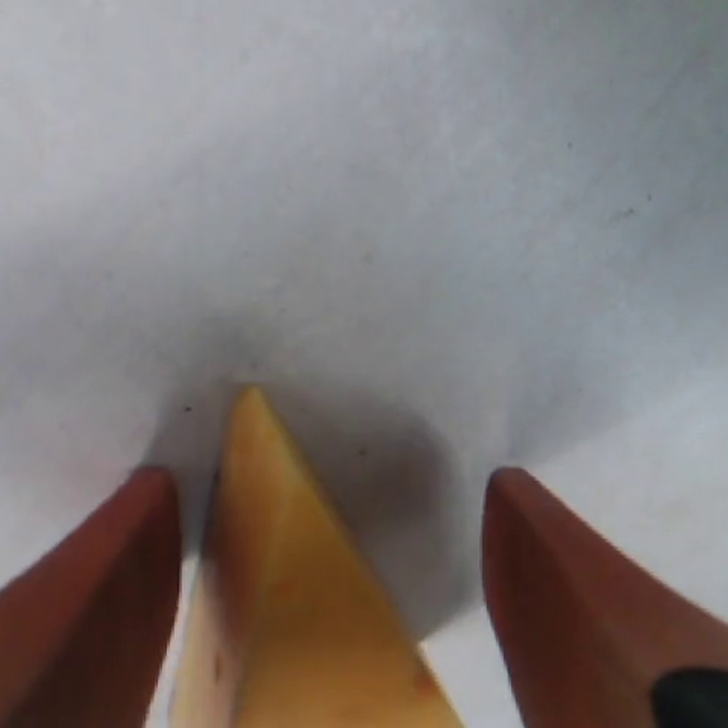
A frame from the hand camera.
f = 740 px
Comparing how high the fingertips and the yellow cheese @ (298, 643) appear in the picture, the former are higher.
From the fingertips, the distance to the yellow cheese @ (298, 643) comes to 1.1 in.
